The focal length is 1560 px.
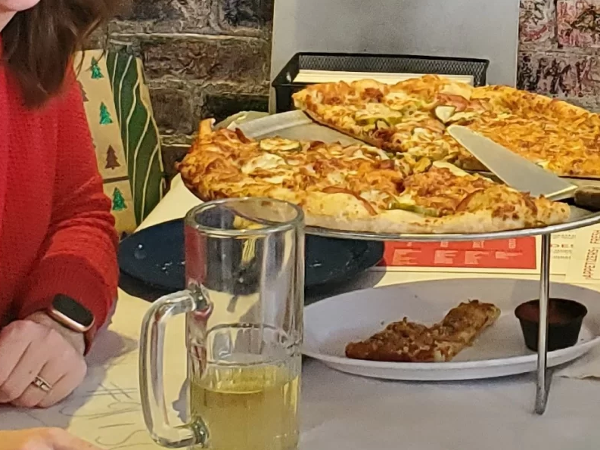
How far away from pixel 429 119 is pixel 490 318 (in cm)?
26

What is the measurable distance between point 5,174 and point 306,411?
40cm

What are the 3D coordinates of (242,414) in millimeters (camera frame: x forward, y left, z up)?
(1198, 42, -143)

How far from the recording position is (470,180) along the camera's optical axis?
4.57 ft

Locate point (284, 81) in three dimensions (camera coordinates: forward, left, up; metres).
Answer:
(2.27, 0.02, 0.21)

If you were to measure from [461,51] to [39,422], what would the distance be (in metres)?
1.21

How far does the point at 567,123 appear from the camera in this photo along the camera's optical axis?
1665mm

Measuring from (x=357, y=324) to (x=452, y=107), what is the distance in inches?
12.5

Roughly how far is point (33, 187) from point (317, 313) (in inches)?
12.8

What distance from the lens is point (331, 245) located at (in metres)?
1.77

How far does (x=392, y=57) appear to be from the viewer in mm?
2424

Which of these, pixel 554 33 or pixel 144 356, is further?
pixel 554 33

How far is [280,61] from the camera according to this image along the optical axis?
247 cm

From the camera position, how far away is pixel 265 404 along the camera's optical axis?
120 centimetres

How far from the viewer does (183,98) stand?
259 centimetres

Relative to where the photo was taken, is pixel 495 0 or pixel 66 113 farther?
pixel 495 0

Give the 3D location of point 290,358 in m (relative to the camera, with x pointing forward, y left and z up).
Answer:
(1.22, 0.01, -0.10)

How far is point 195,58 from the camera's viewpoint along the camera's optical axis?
2553mm

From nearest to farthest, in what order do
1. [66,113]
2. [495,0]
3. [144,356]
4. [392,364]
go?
[144,356], [392,364], [66,113], [495,0]

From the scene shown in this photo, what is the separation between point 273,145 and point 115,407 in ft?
0.97

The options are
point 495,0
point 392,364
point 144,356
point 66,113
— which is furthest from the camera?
point 495,0

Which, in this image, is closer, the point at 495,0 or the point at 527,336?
the point at 527,336

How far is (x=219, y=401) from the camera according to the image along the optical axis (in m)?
1.20
